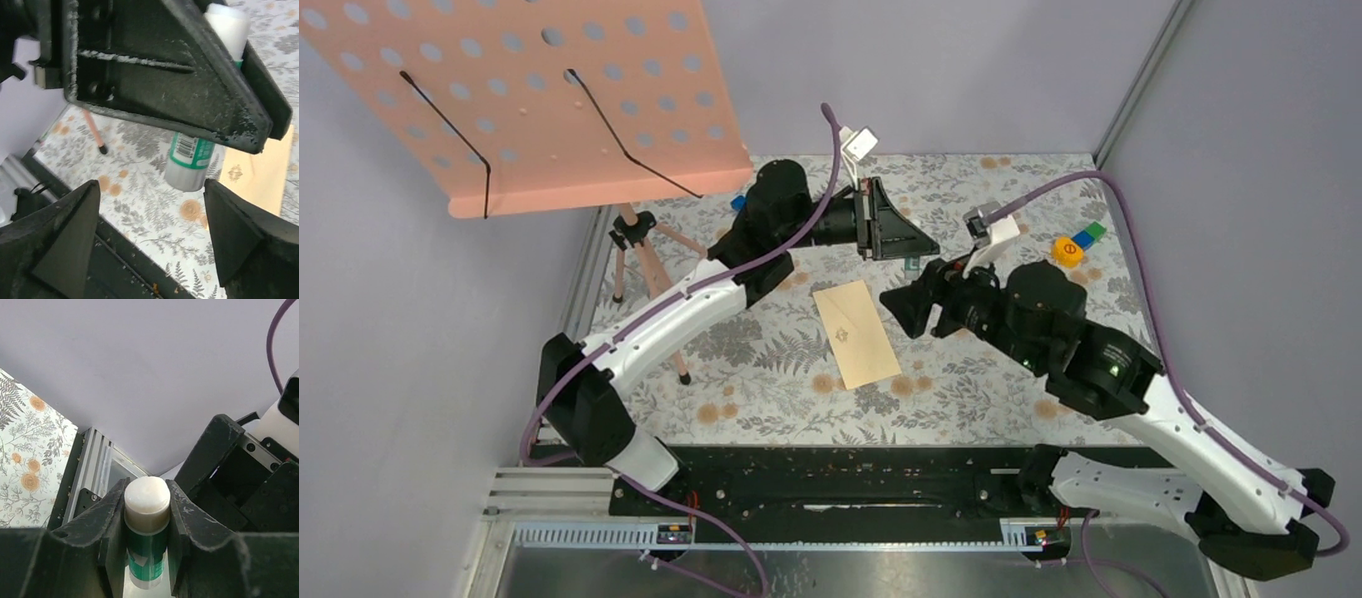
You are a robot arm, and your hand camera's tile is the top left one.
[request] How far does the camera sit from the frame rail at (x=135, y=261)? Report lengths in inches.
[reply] 19.7
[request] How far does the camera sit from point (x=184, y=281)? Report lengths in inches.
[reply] 17.6
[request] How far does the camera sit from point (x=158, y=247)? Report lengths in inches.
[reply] 19.4
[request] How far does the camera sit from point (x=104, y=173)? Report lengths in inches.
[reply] 24.4
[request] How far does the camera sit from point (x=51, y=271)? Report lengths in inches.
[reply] 3.2
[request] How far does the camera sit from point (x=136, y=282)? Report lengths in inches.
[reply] 18.9
